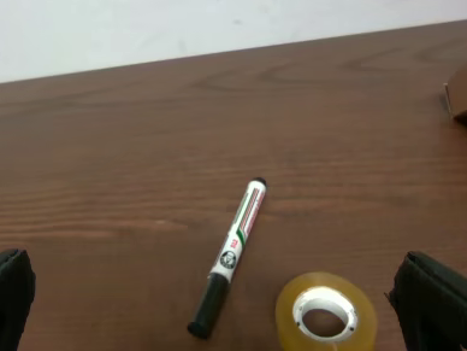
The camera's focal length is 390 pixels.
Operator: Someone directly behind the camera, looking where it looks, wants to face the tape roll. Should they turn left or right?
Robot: Right.
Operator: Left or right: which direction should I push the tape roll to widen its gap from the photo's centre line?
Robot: Right.
